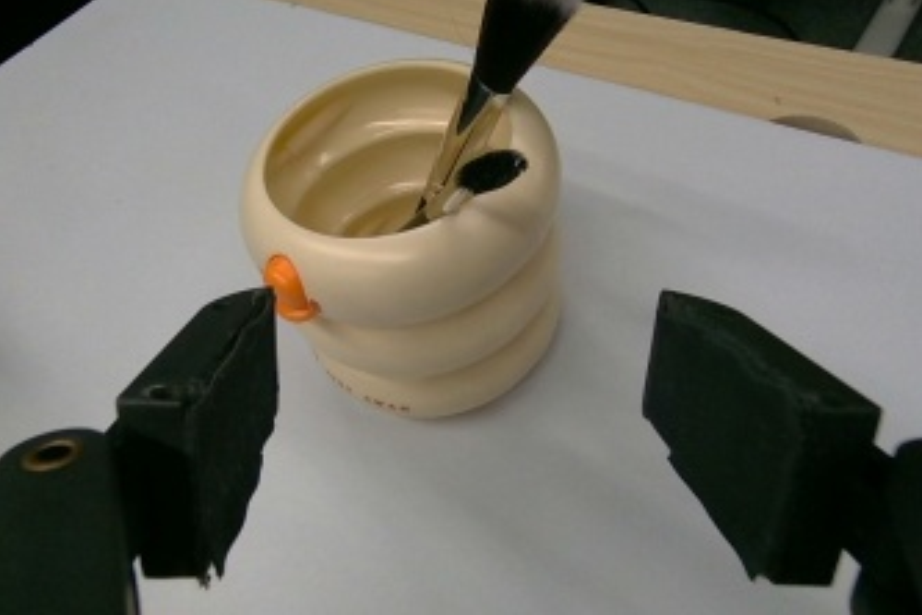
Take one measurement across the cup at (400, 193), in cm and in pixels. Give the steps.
Real span ≈ 12.3 cm
Edge pixels: (400, 62), (400, 414)
Apparent span = 414 − 62 = 352 px
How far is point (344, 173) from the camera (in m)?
0.23
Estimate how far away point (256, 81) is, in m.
0.39
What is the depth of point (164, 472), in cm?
6.8
